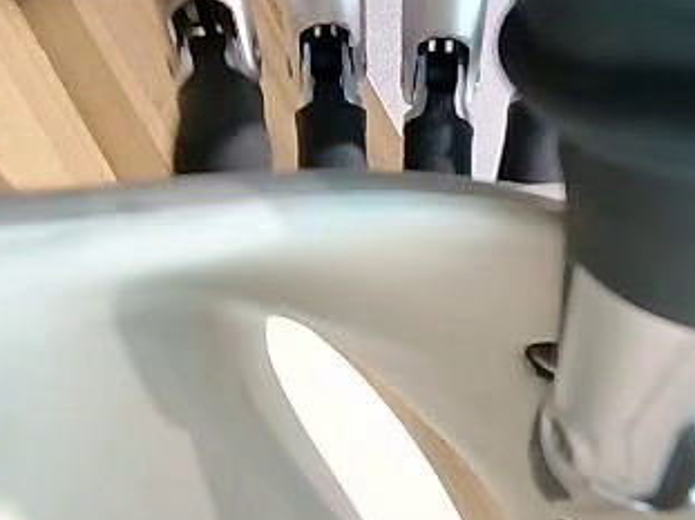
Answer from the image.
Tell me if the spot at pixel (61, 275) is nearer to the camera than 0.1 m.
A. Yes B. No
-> A. Yes
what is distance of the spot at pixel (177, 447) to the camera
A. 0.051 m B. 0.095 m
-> B. 0.095 m
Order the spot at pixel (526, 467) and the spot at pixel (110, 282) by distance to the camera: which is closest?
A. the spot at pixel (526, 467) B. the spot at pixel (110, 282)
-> B. the spot at pixel (110, 282)
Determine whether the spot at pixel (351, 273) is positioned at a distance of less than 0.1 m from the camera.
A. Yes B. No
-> A. Yes
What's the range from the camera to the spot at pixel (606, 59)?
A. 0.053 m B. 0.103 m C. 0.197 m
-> A. 0.053 m
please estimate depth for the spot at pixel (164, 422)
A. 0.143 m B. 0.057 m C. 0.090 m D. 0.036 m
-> C. 0.090 m
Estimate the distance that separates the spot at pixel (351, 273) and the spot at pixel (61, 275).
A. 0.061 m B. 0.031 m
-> B. 0.031 m
